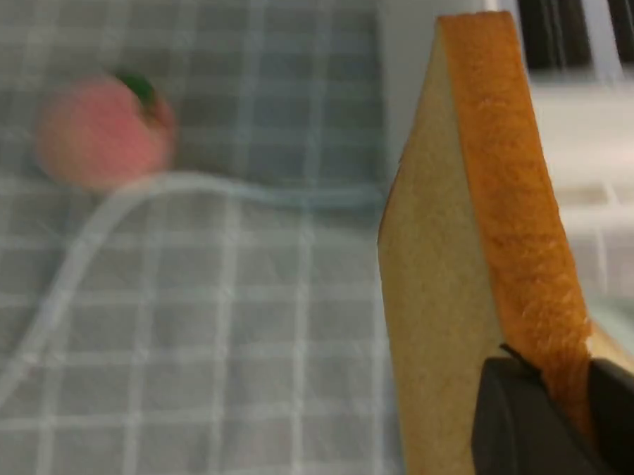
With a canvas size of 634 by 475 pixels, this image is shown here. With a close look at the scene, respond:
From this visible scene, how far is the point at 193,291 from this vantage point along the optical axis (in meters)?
0.398

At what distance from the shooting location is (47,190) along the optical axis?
0.408 m

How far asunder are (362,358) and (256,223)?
0.110m

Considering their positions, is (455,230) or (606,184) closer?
(455,230)

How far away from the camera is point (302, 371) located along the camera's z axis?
1.289 ft

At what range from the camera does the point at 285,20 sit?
462 millimetres

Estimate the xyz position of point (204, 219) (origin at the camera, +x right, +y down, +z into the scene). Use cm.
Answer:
(-7.3, -1.2, 41.0)

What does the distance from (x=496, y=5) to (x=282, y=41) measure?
19.9 cm

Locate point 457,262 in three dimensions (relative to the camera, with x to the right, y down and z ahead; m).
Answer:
(0.031, 0.006, 0.143)

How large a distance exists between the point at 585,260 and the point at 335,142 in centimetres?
18.3

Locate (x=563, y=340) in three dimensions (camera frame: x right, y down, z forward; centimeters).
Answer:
(4.3, 1.8, 11.4)

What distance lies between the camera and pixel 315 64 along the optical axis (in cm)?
45.2

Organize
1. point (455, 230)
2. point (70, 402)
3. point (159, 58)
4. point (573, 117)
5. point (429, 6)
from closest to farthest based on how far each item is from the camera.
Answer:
point (455, 230)
point (573, 117)
point (429, 6)
point (70, 402)
point (159, 58)

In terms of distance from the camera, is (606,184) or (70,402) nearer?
(606,184)

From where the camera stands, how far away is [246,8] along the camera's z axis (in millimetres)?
462

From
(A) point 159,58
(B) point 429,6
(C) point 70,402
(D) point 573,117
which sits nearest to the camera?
(D) point 573,117

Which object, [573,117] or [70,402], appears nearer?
[573,117]

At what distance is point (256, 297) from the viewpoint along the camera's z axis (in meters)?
0.401

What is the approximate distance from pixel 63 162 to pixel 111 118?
0.036m

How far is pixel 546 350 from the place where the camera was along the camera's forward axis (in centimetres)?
11.4

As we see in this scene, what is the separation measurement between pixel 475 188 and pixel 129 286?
30.6 cm

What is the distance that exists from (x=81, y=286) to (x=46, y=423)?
83 mm

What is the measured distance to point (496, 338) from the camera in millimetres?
120
